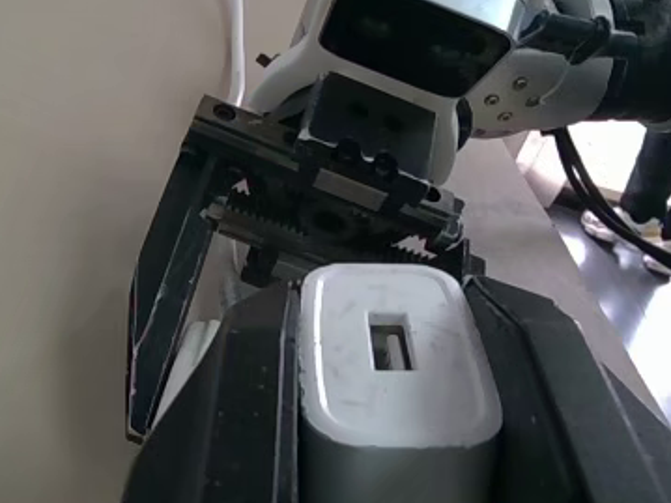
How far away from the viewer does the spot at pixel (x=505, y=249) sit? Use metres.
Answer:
approximately 0.331 m
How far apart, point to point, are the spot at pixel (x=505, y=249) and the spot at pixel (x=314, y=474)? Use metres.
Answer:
approximately 0.268 m
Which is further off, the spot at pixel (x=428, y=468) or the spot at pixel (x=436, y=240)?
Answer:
the spot at pixel (x=436, y=240)
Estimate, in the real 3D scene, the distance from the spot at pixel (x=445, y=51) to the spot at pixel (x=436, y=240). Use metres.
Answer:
approximately 0.048 m
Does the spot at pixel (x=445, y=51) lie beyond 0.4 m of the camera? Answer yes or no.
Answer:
no
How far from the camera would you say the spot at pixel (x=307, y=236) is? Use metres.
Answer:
approximately 0.192 m
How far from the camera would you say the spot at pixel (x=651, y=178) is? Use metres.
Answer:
approximately 0.334 m
